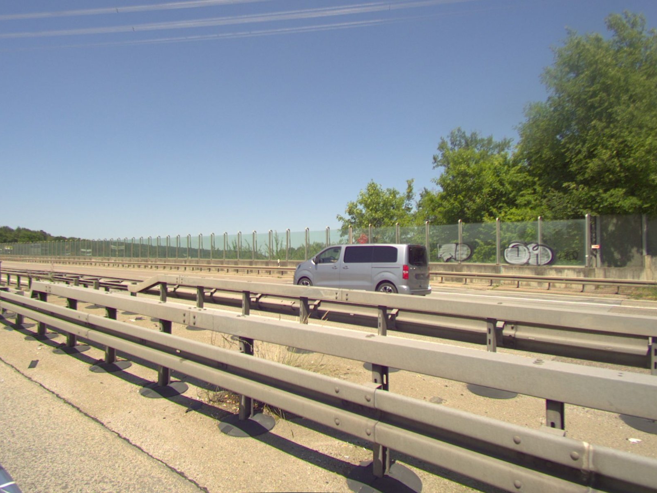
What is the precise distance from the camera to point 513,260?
10.6 metres

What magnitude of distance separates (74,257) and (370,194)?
163ft

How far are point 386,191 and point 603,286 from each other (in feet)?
62.0

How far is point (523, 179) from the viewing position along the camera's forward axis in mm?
25264

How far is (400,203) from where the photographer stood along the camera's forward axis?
34.9 meters

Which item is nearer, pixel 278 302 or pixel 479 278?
pixel 278 302

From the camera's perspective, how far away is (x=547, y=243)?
2173 cm

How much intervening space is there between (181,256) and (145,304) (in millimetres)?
31941

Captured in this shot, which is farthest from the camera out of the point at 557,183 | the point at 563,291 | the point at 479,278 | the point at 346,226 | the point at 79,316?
the point at 346,226

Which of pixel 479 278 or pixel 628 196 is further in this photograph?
pixel 628 196

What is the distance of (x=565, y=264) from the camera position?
2124cm

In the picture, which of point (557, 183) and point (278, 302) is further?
point (557, 183)

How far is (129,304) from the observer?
11178 millimetres

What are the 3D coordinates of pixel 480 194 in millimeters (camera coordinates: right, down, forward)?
(9540, -3229, 26720)

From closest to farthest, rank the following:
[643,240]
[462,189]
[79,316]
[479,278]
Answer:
1. [79,316]
2. [479,278]
3. [643,240]
4. [462,189]

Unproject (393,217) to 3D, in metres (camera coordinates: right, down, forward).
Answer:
(4.95, -2.15, 32.02)

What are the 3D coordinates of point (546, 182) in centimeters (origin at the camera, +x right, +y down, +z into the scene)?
(1240, -357, 2442)

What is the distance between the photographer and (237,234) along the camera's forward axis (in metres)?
36.1

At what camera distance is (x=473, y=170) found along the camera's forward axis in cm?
2646

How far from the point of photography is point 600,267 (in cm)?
2162

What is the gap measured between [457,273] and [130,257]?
45889 mm

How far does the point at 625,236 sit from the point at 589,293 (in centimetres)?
429

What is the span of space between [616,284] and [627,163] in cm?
598
